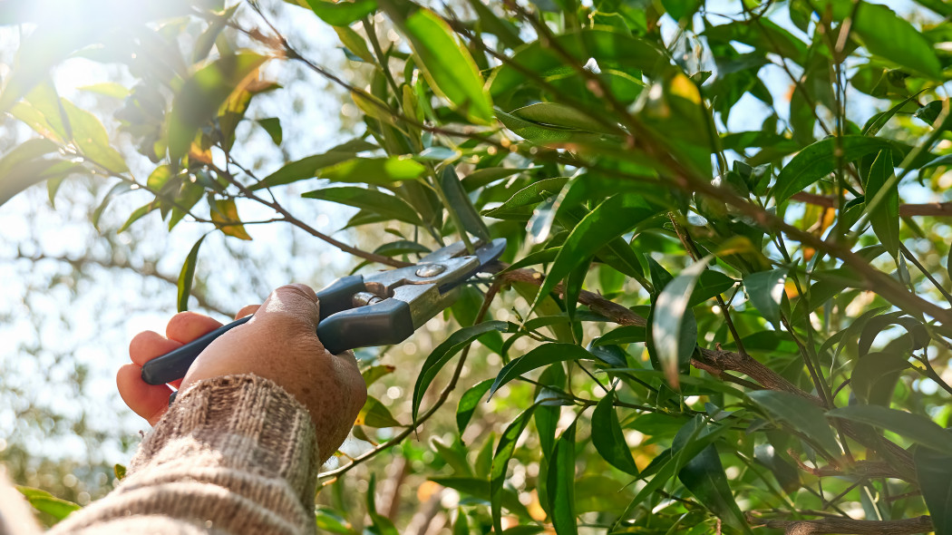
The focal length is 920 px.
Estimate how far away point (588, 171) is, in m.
0.30
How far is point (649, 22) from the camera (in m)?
0.48
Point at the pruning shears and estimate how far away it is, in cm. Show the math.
Pixel: (364, 306)
Endpoints: (141, 378), (501, 252)
Apparent size = sqrt((501 - 141)^2 + (378 - 252)^2) = 381 px
Real size: about 19.4 cm
Depth = focal length * real size / apparent size = 920 * 19.4 / 381 = 46.8 cm
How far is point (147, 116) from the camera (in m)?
0.51
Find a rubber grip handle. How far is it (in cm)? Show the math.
Pixel: (197, 345)
Endpoints: (141, 374), (363, 285)
Apparent size = sqrt((363 - 141)^2 + (374 - 285)^2) = 239 px
Real size: about 12.3 cm
Depth = focal length * real size / apparent size = 920 * 12.3 / 239 = 47.3 cm
